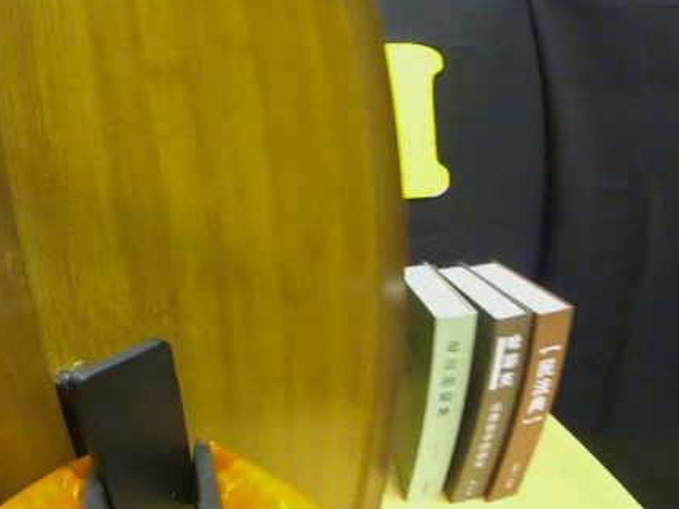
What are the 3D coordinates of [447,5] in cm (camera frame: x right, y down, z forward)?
(25.9, -53.6, 90.1)

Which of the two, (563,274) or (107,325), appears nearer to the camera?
(107,325)

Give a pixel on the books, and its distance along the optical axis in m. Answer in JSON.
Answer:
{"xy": [488, 374], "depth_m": 0.484}

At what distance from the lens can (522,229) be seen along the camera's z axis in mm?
1096

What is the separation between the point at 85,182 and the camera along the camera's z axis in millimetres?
133

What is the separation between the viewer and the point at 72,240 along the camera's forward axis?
131 mm

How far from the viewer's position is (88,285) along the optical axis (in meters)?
0.14

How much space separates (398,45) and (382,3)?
0.09 meters

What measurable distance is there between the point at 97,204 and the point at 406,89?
33.86 inches

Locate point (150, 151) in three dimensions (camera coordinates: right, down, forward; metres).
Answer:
(-0.061, -0.039, 0.155)

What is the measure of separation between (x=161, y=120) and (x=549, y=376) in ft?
1.57

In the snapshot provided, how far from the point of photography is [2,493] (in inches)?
4.16

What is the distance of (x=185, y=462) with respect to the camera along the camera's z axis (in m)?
0.14

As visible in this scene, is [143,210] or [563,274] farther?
[563,274]

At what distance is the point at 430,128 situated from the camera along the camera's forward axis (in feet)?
3.10

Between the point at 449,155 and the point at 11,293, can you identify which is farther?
the point at 449,155

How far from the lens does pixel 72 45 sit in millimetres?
123

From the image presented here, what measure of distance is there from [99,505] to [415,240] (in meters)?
0.94
